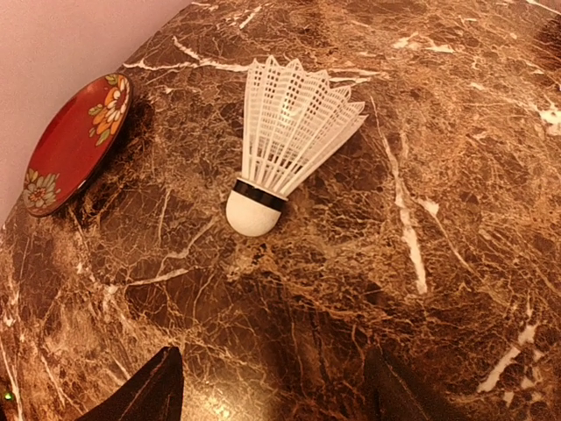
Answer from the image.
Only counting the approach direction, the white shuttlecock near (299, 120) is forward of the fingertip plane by 2.6 inches.
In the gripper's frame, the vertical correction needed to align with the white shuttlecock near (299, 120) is 2.7 inches up.
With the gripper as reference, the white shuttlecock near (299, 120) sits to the right.
